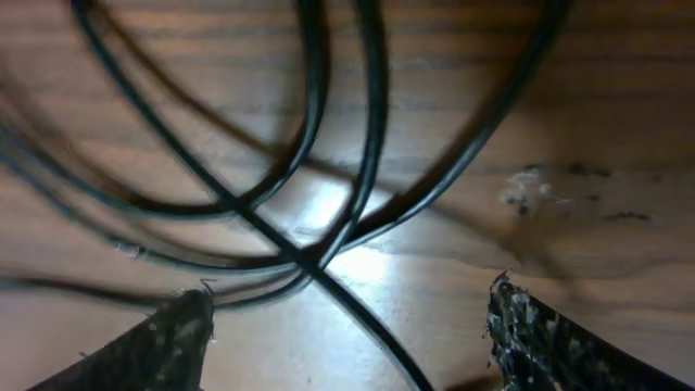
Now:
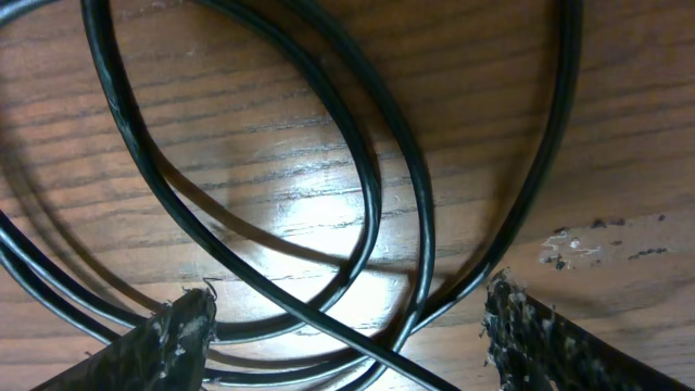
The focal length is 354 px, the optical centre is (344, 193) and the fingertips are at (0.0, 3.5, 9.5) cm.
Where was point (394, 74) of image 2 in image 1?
out of view
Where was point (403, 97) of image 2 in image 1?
out of view
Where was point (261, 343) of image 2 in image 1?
[192, 229]
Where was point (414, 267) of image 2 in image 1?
[357, 175]
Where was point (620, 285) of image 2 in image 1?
[586, 247]
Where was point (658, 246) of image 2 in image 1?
[642, 211]
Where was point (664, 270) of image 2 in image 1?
[640, 242]
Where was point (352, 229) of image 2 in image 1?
[294, 118]
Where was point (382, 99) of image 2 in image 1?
out of view
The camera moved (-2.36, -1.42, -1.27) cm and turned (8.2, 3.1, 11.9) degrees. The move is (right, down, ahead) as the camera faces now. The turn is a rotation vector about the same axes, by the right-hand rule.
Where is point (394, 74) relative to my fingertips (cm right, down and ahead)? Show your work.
Same point in image 1: out of view, so can't triangulate
Estimated depth: about 9.0 cm
Right of the camera = (x - centre x) * depth / focal length = (394 - 344) * 9.0 / 354 = 1.3 cm
Down from the camera = (y - centre y) * depth / focal length = (74 - 193) * 9.0 / 354 = -3.0 cm
Offset = (right, down, depth) - fingertips = (1.3, -3.0, 9.0) - (0.0, 3.5, 9.5) = (1.3, -6.5, -0.5) cm
Between the fingers? no
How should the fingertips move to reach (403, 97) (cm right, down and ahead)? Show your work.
Same point in image 1: out of view, so can't triangulate
Estimated depth: about 9.2 cm
Right of the camera = (x - centre x) * depth / focal length = (403 - 344) * 9.2 / 354 = 1.5 cm
Down from the camera = (y - centre y) * depth / focal length = (97 - 193) * 9.2 / 354 = -2.5 cm
Offset = (right, down, depth) - fingertips = (1.5, -2.5, 9.2) - (0.0, 3.5, 9.5) = (1.5, -6.0, -0.3) cm
Between the fingers? no
